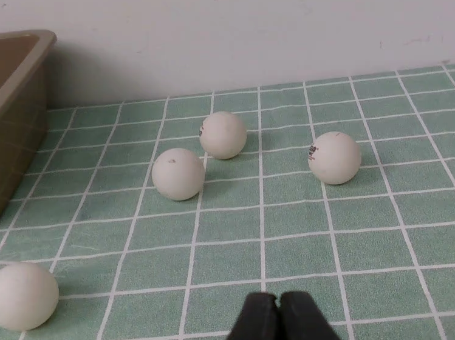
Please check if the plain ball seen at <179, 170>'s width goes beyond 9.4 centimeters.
no
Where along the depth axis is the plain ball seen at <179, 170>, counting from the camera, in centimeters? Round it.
41
